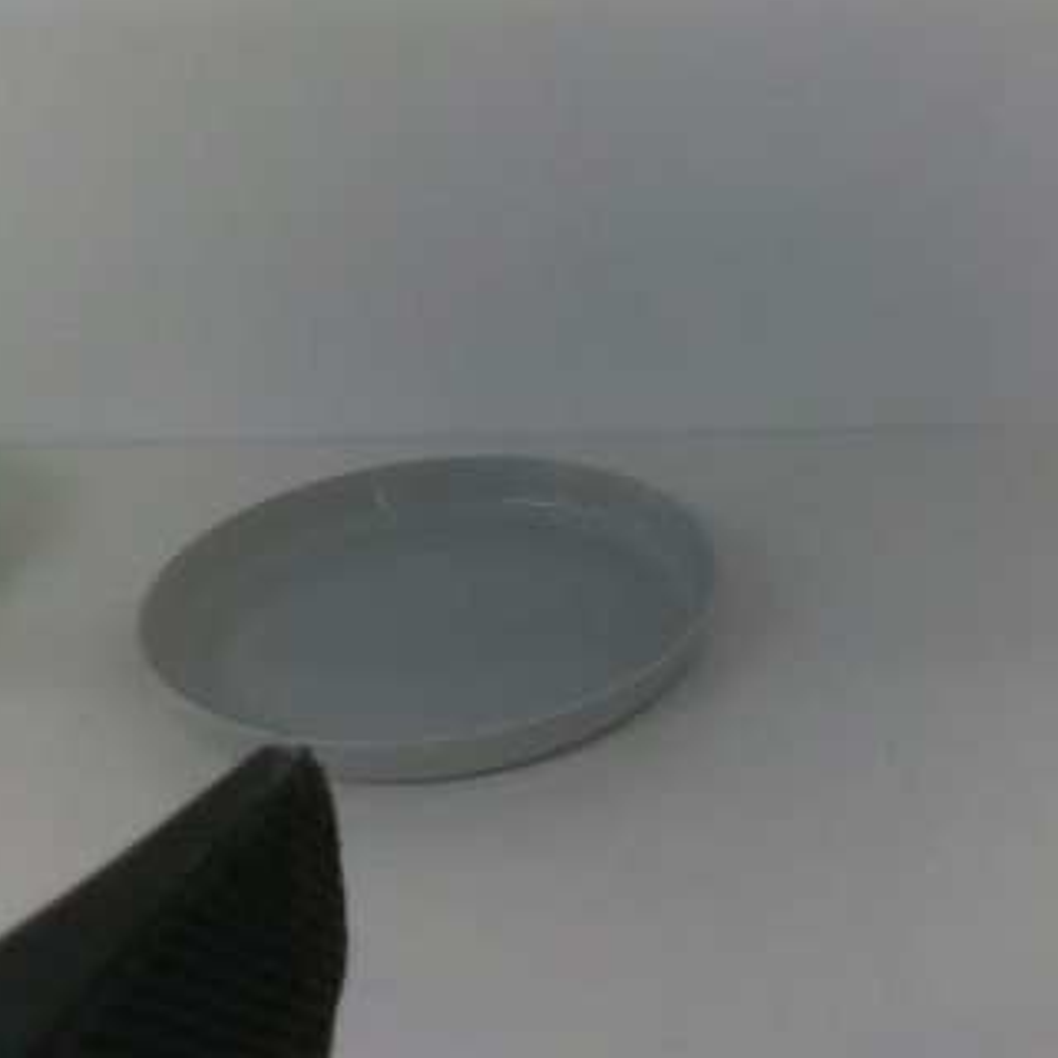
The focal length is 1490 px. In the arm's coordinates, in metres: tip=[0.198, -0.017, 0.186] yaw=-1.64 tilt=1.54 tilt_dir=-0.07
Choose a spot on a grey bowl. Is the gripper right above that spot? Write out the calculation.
Grey bowl: at (434, 613)
Spot straight below the gripper: below the picture
Offset right in the picture ≈ -0.107 m
Offset up in the picture ≈ 0.356 m
Picture right, in the arm's axes = (cos(yaw), sin(yaw)) = (cos(-1.64), sin(-1.64)) = (-0.069, -0.998)
Picture up, in the arm's axes = (-sin(yaw), cos(yaw)) = (0.998, -0.069)
Move = offset right * picture right + offset up * picture up = -0.107 * (-0.069, -0.998) + 0.356 * (0.998, -0.069) = (0.363, 0.082) m
Target = tip + move = (0.198, -0.017) + (0.363, 0.082) = (0.561, 0.065) m
Distance to move = sqrt(0.363^2 + 0.082^2) = 0.372 m
Lined up (within 0.02 m)? 0.372 >= 0.02, so no
